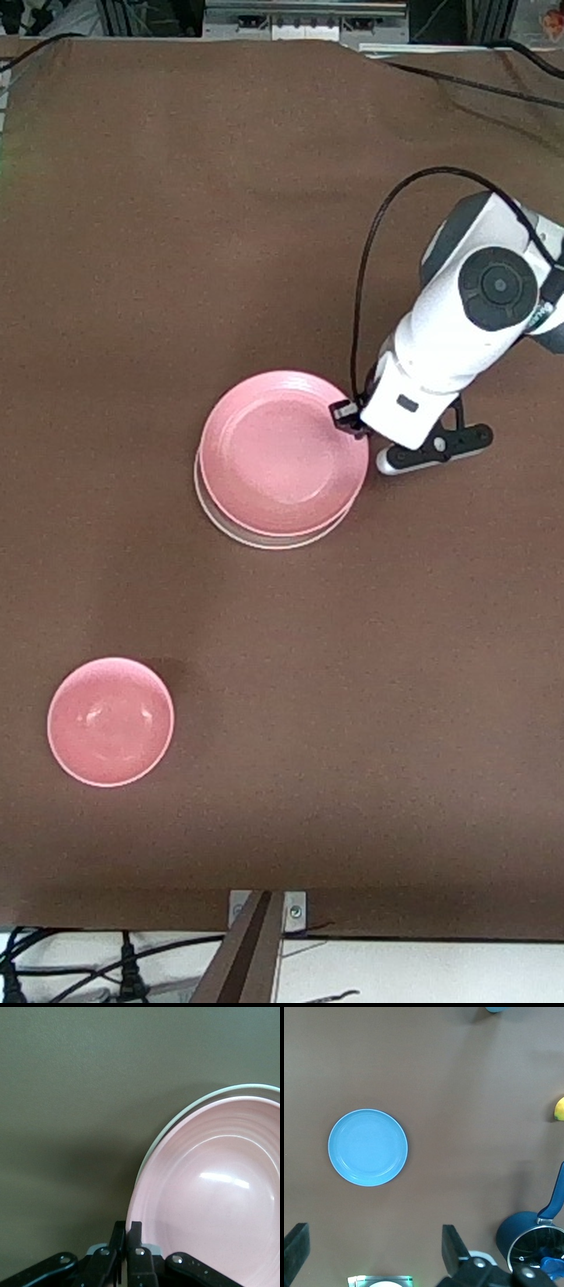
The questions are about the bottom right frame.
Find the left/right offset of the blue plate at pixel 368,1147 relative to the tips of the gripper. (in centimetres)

Left by 4.8 cm.

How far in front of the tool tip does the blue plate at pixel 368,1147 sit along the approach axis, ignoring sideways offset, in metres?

0.424 m.

